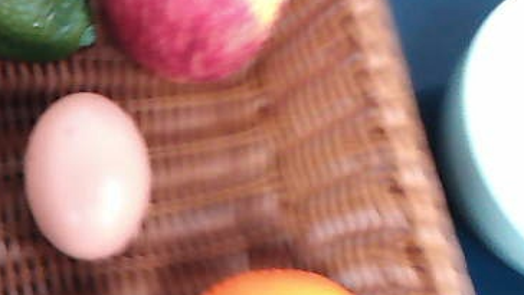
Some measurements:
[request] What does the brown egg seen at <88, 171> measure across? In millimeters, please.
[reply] Around 43 millimetres.
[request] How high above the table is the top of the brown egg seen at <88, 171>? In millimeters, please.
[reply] Around 50 millimetres.
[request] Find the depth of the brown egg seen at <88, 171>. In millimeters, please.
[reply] Around 219 millimetres.
